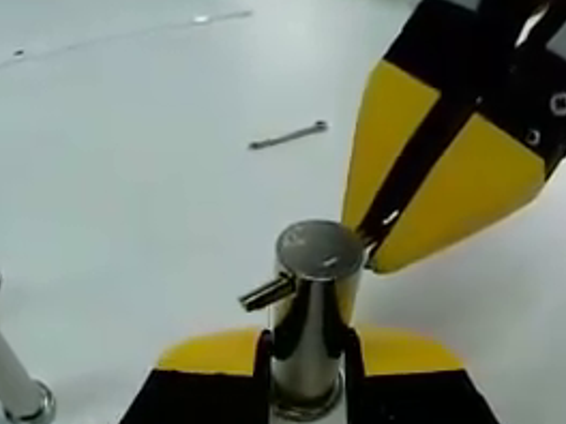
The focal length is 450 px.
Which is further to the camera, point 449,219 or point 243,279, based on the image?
point 243,279

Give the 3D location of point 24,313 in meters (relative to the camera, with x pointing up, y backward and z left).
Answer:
(-0.043, -0.150, 0.097)

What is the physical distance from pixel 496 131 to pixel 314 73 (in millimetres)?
262

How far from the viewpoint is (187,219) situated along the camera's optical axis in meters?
0.201

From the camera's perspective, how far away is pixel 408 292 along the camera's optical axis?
175mm

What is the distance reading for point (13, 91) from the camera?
0.954ft

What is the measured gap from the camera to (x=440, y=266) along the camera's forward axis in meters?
0.186

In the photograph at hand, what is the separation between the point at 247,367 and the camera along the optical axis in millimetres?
93

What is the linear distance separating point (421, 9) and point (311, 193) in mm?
124

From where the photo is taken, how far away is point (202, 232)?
0.196 metres

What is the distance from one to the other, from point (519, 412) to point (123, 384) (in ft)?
0.429

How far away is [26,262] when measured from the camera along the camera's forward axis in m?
0.170

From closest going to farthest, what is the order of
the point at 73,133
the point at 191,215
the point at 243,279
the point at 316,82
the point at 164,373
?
the point at 164,373
the point at 243,279
the point at 191,215
the point at 73,133
the point at 316,82

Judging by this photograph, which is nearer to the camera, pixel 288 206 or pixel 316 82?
pixel 288 206

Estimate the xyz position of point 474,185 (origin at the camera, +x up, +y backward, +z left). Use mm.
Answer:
(5, -95, -43)

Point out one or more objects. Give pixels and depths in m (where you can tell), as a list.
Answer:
- thin wire cotter pin (264, 294)
- loose cotter pin (290, 133): 0.262 m

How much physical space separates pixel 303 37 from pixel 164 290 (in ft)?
1.044

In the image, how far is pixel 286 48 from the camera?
382 millimetres
